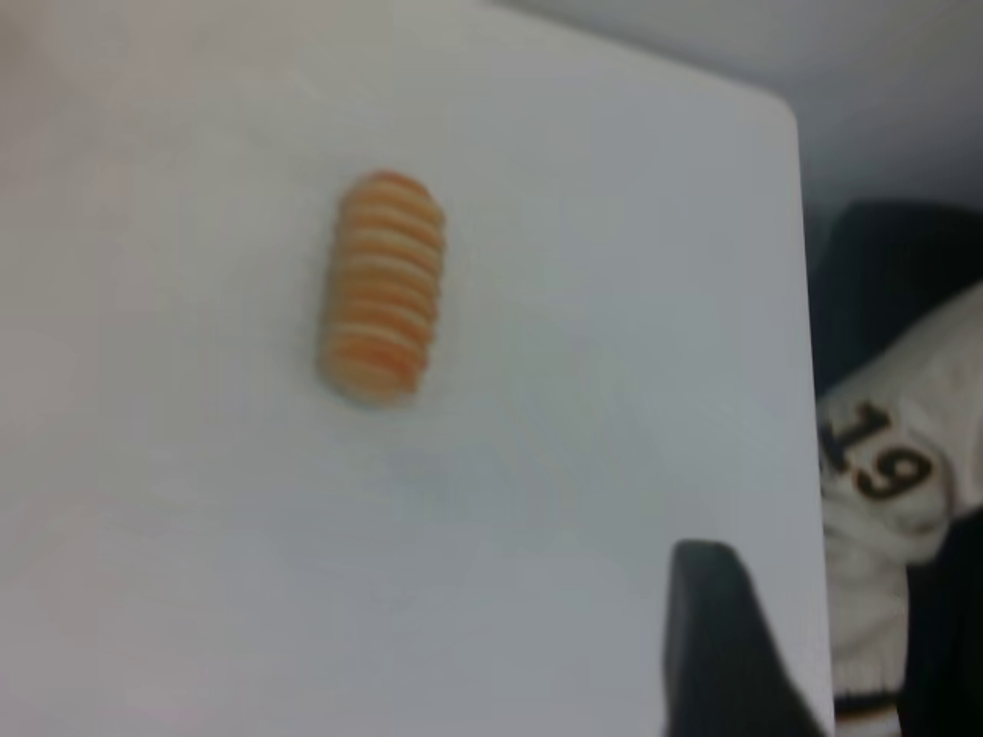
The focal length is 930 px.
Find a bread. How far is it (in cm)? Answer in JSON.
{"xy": [381, 286], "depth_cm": 49.6}
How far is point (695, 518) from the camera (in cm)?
52.8
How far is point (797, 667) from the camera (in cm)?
50.1
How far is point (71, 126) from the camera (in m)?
0.55
